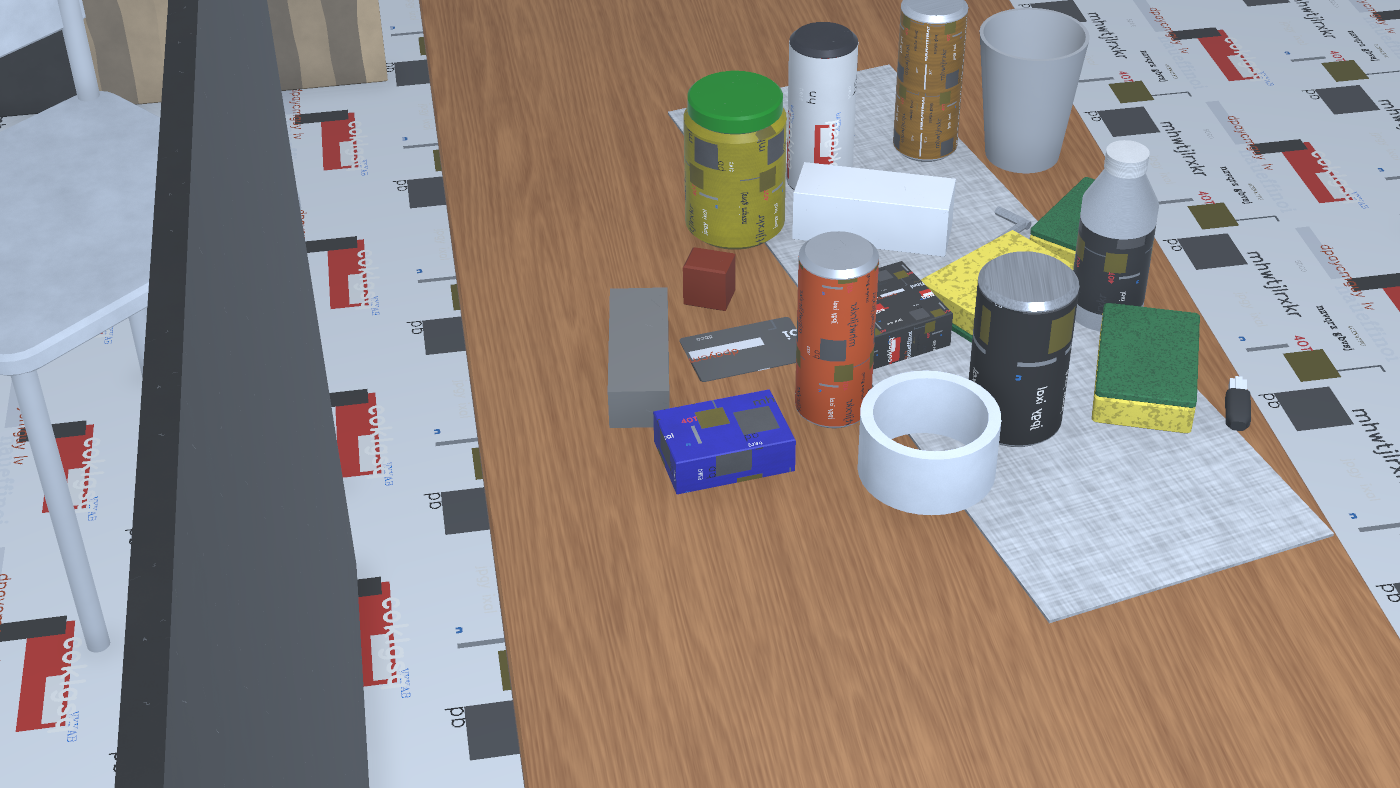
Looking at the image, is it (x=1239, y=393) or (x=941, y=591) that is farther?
(x=1239, y=393)

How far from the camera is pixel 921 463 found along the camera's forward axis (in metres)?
1.312

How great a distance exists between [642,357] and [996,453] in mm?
257

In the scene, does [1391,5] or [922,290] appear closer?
[922,290]

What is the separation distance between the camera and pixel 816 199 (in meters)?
1.561

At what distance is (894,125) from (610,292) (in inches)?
12.96

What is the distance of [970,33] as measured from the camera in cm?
184.7

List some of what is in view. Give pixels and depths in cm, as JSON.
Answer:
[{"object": "can", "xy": [1024, 342], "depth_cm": 133.1}]

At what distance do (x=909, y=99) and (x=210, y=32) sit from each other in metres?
0.552

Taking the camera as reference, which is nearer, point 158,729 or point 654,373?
point 158,729

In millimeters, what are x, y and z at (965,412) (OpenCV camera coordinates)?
(179, 13, 1378)

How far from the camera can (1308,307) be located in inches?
119.15

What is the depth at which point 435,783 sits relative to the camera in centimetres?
233.1

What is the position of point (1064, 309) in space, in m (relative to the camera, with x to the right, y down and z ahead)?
(0.236, -0.055, 1.322)

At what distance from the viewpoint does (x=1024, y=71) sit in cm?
159.3

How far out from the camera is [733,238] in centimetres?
156.5

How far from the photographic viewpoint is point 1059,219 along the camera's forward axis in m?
1.563

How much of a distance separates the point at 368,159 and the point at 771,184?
1.935m
